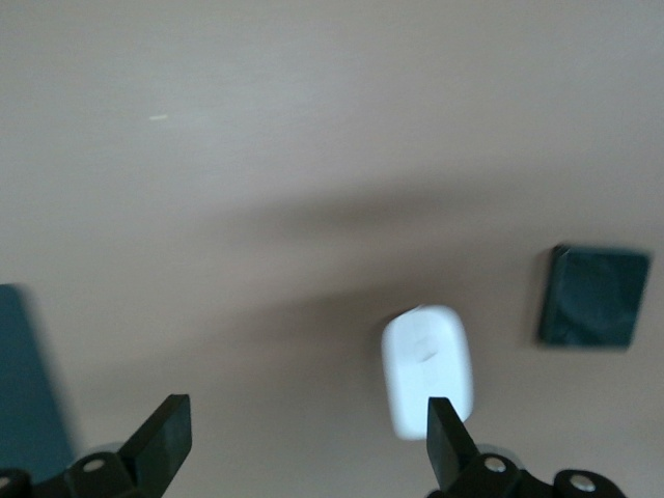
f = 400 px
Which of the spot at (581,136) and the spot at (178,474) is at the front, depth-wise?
the spot at (581,136)
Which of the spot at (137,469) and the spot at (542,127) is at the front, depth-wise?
the spot at (137,469)
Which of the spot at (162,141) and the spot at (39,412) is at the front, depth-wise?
the spot at (162,141)
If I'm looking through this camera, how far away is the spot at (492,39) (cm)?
27.3 centimetres
